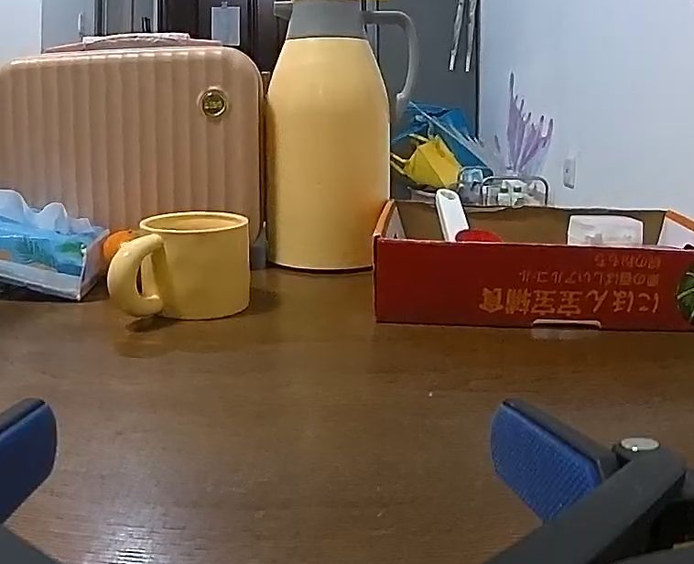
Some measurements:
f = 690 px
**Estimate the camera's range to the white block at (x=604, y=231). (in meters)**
0.574 m.

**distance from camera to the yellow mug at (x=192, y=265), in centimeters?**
56.3 cm.

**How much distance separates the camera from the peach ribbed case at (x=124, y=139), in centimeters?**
69.3 cm.

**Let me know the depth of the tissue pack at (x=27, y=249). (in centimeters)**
59.1 cm.

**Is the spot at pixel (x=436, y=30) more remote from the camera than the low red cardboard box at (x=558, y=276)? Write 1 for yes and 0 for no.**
1

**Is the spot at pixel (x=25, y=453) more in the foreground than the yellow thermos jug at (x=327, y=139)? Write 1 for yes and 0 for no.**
1

